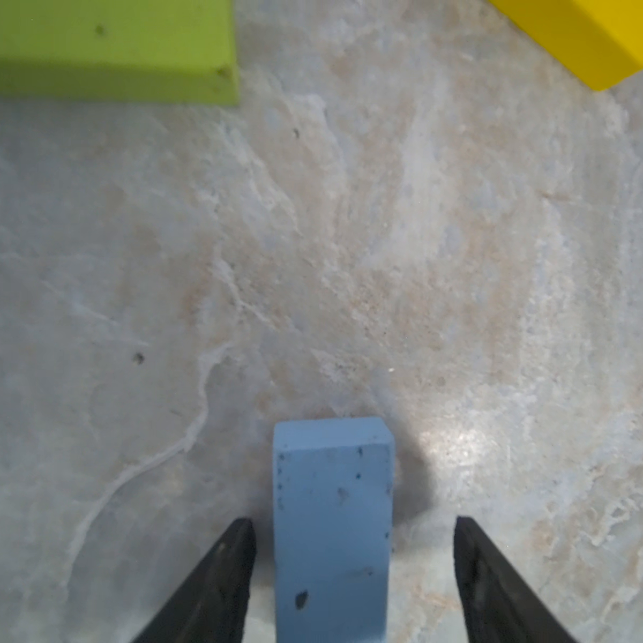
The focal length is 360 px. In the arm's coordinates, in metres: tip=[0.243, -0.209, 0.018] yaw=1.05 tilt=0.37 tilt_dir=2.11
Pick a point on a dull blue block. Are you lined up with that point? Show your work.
Dull blue block: pixel (331, 517)
Where the gripper would land: (355, 530)
Error right in the picture: about -0.007 m
Error up in the picture: about 0.010 m
Picture right, in the arm's axes = (cos(yaw), sin(yaw)) = (cos(1.05), sin(1.05)) = (0.498, 0.867)
Picture up, in the arm's axes = (-sin(yaw), cos(yaw)) = (-0.867, 0.498)
Move = error right * picture right + error up * picture up = -0.007 * (0.498, 0.867) + 0.010 * (-0.867, 0.498) = (-0.012, -0.001) m
Goal = tip + move = (0.243, -0.209) + (-0.012, -0.001) = (0.231, -0.210) m
Length of the move = sqrt((-0.012)^2 + (-0.001)^2) = 0.012 m
Lined up (within 0.02 m)? 0.012 < 0.02, so yes
